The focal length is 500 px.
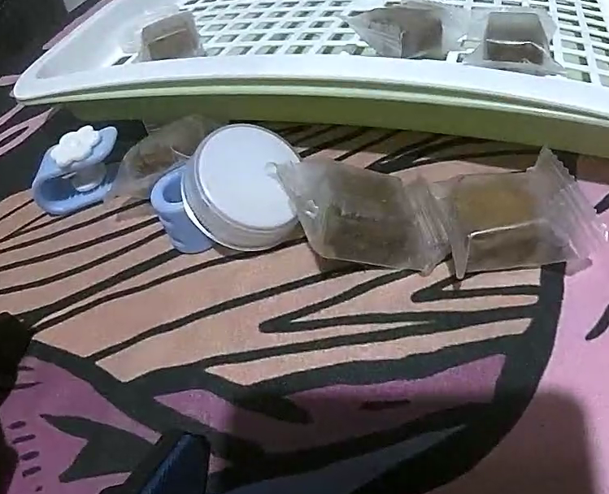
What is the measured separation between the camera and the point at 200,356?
0.448 feet

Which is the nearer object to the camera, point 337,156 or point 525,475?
point 525,475

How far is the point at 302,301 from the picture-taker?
0.467 feet

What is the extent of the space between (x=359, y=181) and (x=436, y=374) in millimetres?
56

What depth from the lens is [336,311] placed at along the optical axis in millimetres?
138

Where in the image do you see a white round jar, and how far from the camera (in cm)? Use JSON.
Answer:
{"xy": [245, 200], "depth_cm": 14.4}

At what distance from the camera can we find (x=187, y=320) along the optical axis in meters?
0.146

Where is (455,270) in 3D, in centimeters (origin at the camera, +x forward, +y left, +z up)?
(13.9, -4.3, -0.7)

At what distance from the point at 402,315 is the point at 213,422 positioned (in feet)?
0.190

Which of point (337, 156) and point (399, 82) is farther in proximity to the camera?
point (337, 156)

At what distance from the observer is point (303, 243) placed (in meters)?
0.157

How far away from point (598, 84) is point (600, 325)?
0.381 ft

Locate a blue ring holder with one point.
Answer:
(176, 216)

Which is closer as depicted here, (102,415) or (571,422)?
(571,422)

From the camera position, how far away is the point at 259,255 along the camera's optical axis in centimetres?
15.7

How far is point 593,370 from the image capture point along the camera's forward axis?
0.358 feet

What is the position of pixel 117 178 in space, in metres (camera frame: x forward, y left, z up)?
(0.176, 0.070, 0.026)

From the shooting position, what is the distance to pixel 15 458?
0.406 ft

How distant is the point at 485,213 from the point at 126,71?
14.9cm
